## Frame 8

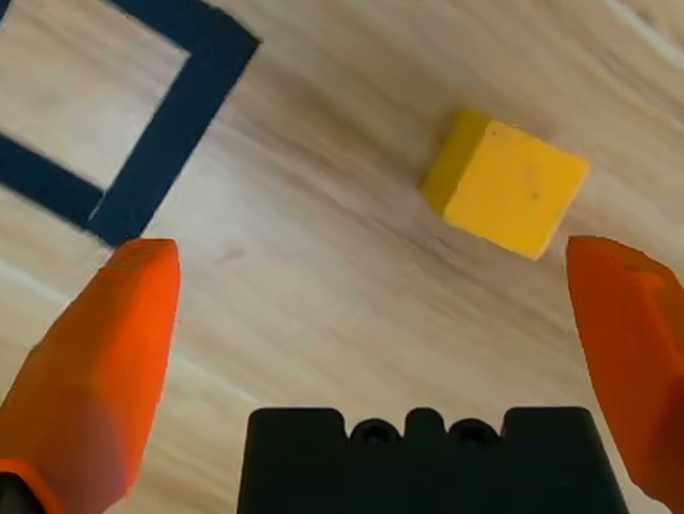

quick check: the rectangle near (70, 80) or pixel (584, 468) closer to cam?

Pixel (584, 468)

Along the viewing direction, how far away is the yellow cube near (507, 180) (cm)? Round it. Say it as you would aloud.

Twenty-three centimetres

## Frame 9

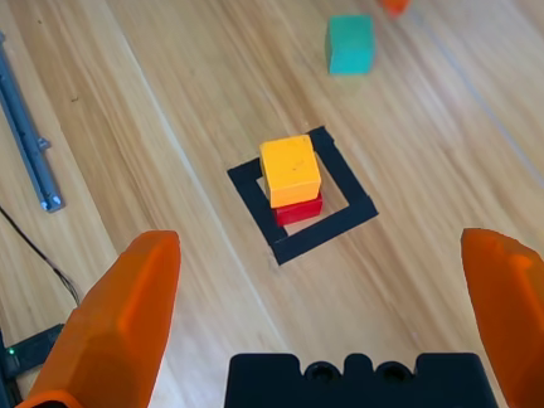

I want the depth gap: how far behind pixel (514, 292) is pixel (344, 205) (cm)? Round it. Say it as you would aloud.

Thirty-four centimetres

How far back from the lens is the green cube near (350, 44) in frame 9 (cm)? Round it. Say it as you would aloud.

Forty-six centimetres

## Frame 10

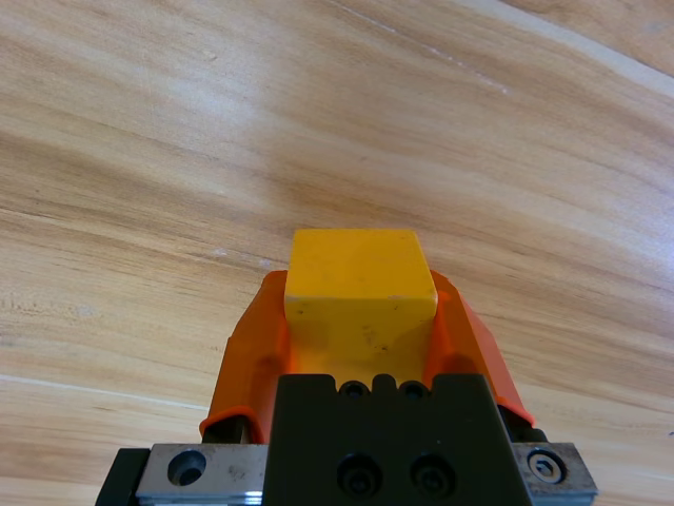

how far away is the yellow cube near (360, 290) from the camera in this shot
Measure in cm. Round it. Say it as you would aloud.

Eleven centimetres

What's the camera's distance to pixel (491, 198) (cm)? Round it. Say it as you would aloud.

Seventeen centimetres

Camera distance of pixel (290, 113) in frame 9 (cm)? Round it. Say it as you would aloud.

Forty-eight centimetres

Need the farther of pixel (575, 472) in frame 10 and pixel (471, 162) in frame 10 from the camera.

Pixel (471, 162) in frame 10

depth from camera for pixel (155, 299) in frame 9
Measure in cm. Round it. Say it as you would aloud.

Twelve centimetres

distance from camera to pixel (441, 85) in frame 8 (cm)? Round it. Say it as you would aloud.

Twenty-six centimetres

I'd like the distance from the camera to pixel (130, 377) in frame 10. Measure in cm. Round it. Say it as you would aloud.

Twenty-one centimetres

